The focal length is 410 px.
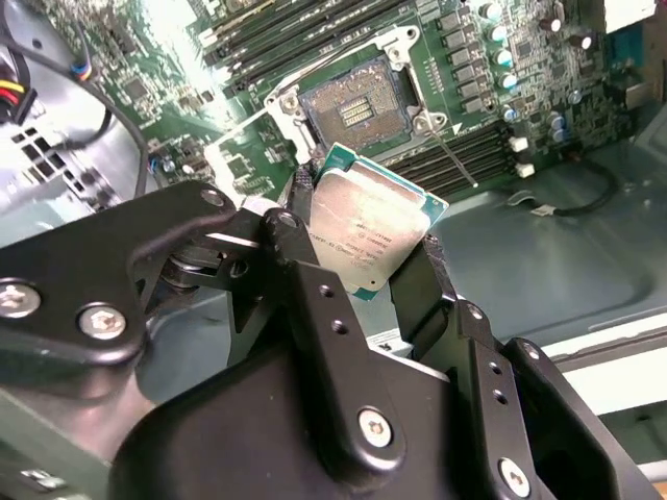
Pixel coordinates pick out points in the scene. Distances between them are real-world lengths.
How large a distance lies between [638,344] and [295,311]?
16.2cm

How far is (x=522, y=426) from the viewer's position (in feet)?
0.265

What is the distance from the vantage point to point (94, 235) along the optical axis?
0.075 meters

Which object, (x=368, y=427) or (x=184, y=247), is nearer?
(x=368, y=427)

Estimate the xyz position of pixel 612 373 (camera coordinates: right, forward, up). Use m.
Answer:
(0.122, 0.178, -0.055)

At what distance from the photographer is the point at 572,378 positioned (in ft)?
0.588

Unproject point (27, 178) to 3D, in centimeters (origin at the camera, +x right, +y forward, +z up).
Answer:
(-19.8, 26.5, 4.5)

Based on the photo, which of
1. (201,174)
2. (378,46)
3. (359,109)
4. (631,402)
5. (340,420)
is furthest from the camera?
(201,174)

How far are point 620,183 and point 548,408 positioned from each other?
0.653 feet

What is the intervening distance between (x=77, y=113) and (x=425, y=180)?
24.7 cm

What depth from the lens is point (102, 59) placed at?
0.251 m

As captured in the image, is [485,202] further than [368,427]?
Yes

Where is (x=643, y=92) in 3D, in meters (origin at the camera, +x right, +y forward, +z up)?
(0.177, 0.231, 0.088)

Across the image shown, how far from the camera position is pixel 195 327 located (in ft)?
1.083

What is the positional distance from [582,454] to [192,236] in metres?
0.098

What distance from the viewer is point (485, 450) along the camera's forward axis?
7.0cm

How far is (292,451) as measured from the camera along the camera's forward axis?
0.061 m

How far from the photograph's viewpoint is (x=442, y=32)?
238 mm

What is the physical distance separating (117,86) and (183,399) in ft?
0.858

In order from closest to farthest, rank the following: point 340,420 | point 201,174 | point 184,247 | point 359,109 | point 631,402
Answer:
point 340,420 → point 184,247 → point 631,402 → point 359,109 → point 201,174

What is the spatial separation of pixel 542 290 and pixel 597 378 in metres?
0.050

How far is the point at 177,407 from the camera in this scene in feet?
0.194

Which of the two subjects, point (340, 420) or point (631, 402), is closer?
point (340, 420)
